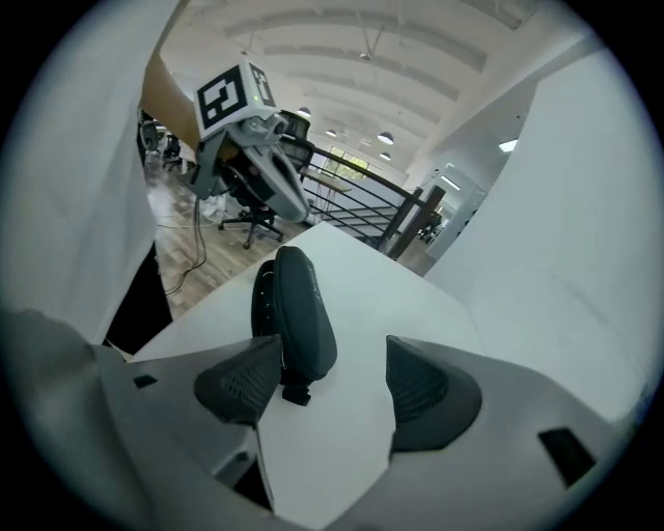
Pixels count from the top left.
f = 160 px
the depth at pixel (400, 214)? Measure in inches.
75.7 inches

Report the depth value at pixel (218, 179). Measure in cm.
14.8 centimeters

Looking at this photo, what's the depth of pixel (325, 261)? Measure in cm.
33.8 centimeters

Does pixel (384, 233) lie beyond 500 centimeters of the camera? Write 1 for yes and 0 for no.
0

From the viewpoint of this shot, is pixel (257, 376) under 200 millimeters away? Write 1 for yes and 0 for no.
1

